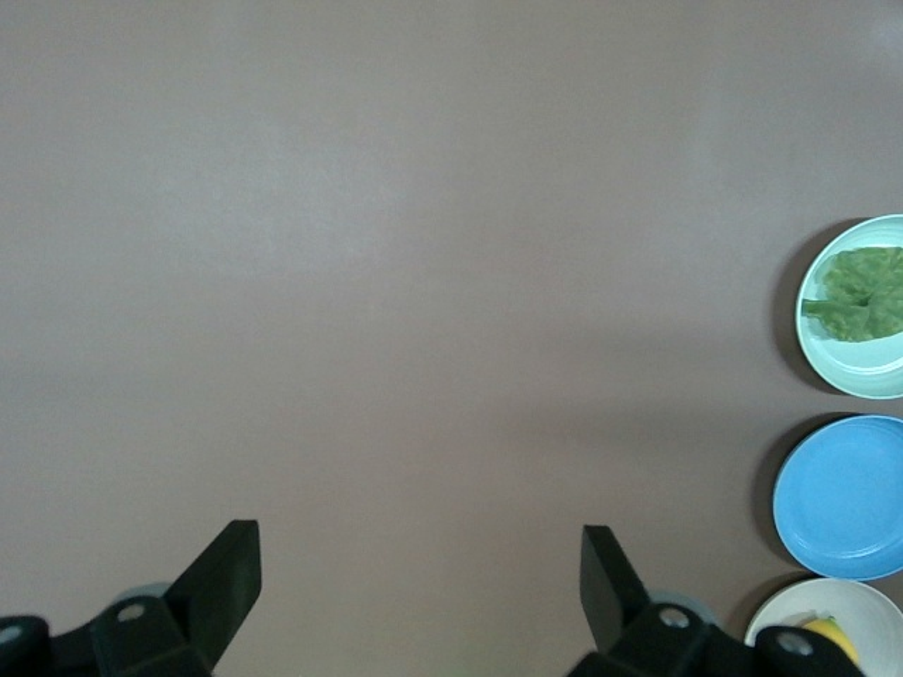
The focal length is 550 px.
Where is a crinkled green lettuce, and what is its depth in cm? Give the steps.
Location: (861, 309)
Endpoints: (852, 250), (852, 342)
Size in pixels = 342 − 250 = 92 px
True size ≈ 9.9 cm
Distance = focal length × true size ÷ size in pixels = 550 × 9.9 ÷ 92 = 59.2 cm
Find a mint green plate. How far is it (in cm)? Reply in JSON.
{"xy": [864, 370], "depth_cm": 60.6}
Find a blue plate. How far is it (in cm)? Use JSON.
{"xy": [838, 490], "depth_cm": 62.8}
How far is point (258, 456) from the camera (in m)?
0.641
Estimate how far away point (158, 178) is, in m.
0.598
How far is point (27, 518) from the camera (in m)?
0.657
